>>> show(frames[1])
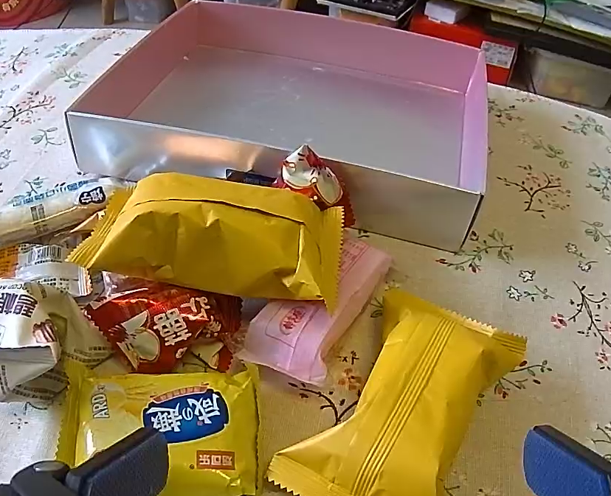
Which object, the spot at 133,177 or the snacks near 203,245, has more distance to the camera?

the spot at 133,177

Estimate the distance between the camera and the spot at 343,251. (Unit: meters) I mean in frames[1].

0.265 m

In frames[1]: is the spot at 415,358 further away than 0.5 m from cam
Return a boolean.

false

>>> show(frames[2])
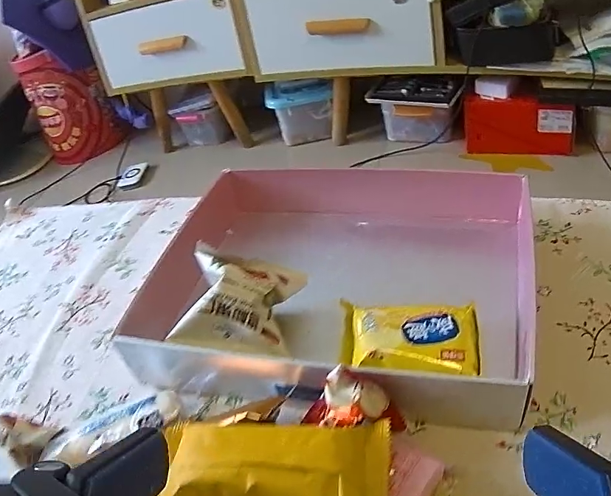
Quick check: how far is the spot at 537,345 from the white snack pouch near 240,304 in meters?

0.186 m

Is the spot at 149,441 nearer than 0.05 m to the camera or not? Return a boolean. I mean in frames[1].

false

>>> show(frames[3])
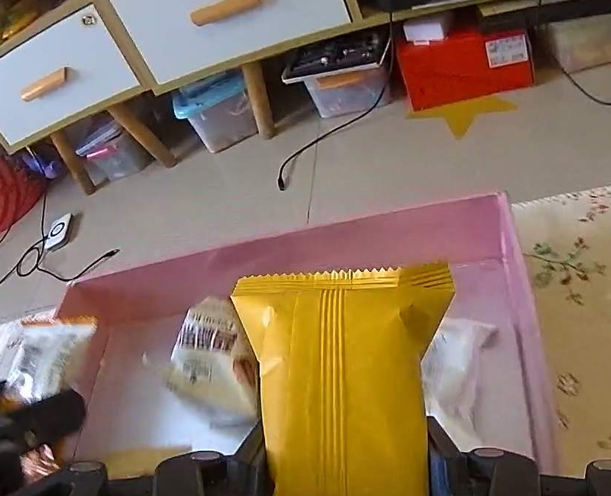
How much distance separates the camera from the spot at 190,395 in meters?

0.233 m

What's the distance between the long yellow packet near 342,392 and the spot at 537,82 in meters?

0.919 m

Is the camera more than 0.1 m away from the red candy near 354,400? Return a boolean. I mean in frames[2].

true

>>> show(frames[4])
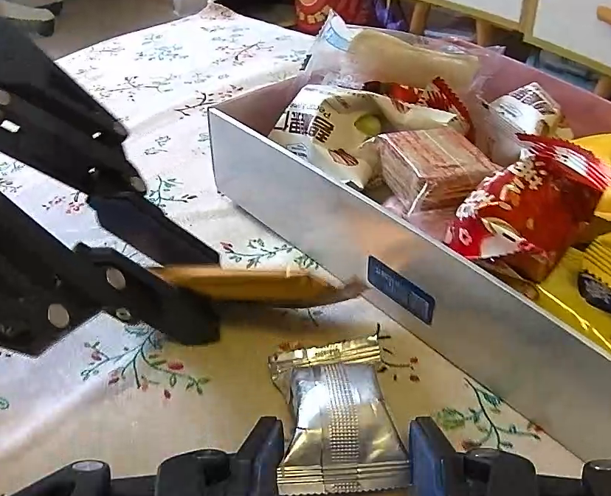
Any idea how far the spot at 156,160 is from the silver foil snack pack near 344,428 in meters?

0.220 m

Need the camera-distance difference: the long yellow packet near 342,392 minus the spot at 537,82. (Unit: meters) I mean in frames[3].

-0.762 m

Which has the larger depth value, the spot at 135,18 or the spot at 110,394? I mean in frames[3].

the spot at 135,18

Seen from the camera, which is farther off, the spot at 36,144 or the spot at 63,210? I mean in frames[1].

the spot at 36,144

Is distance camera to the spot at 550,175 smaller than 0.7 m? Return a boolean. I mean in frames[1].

true

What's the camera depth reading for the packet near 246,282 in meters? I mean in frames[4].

0.186 m

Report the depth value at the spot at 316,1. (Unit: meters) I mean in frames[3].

0.810 m

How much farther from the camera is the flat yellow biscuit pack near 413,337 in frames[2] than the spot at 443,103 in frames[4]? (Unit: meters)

0.047 m

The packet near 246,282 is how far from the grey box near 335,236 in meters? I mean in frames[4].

0.045 m

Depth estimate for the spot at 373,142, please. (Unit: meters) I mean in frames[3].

0.925 m

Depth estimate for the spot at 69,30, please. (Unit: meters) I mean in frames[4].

1.693 m

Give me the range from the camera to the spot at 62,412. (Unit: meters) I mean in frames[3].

0.168 m

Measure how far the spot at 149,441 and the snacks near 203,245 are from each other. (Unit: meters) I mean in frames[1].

0.119 m

